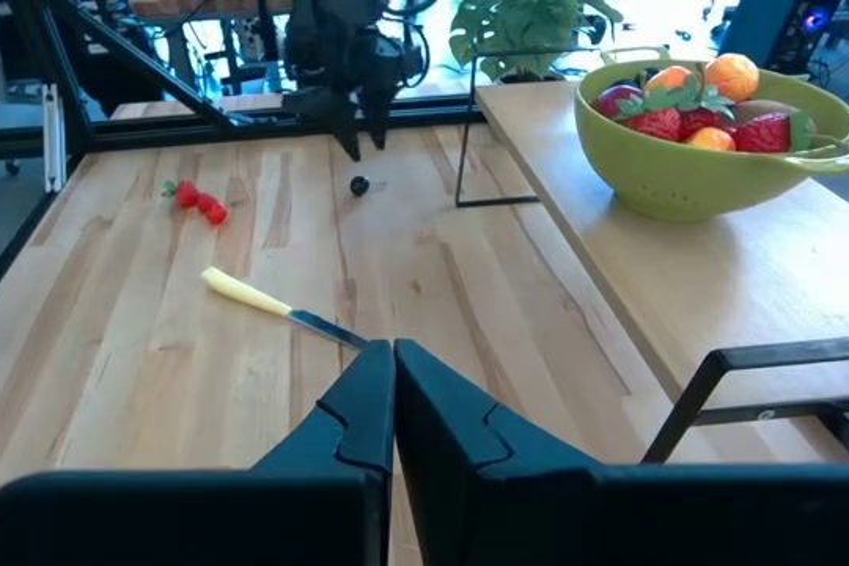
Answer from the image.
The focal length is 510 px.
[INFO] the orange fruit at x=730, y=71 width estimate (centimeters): 3
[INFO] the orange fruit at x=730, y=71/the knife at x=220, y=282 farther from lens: knife
